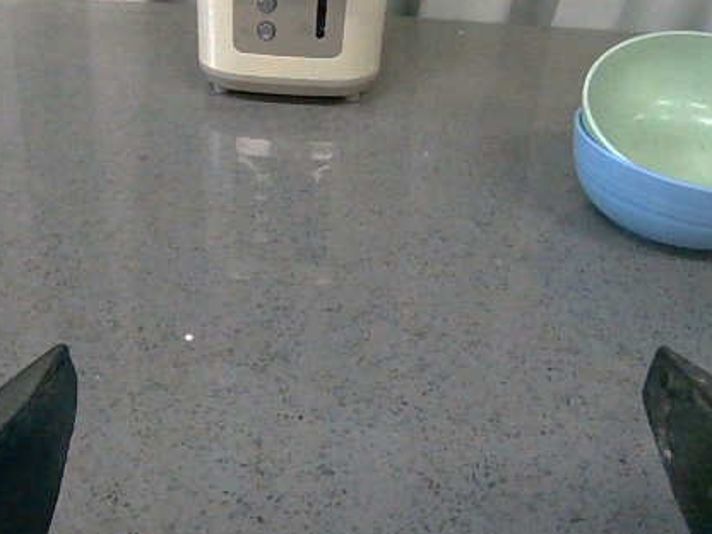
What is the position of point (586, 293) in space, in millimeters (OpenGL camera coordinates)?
(122, -14, -378)

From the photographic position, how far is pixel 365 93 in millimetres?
594

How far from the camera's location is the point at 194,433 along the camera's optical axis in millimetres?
273

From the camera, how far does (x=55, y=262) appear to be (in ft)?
1.170

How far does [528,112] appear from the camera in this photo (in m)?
0.588

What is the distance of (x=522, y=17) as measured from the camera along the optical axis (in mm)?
811

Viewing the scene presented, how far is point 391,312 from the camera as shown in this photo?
13.77 inches

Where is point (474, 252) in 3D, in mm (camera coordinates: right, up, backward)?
(67, 9, -402)

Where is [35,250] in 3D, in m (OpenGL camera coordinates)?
(-0.178, 0.009, -0.364)

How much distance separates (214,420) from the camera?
0.280 m

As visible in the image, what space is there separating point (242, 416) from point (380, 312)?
0.097 m

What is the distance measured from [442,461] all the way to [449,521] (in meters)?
0.027

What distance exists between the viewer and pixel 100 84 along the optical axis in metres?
0.570

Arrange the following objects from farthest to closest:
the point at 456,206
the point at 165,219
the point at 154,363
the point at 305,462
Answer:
1. the point at 456,206
2. the point at 165,219
3. the point at 154,363
4. the point at 305,462

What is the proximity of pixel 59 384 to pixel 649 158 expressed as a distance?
44.9cm

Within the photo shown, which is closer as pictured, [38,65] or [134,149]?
[134,149]

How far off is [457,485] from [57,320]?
19.7 cm

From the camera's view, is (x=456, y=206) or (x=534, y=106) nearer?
(x=456, y=206)

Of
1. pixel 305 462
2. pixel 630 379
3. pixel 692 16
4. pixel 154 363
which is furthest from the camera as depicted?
pixel 692 16

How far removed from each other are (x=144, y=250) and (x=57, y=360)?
0.293 meters

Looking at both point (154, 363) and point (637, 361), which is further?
point (637, 361)

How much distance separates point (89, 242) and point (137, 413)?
0.136 meters

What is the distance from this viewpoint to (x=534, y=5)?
2.635 ft
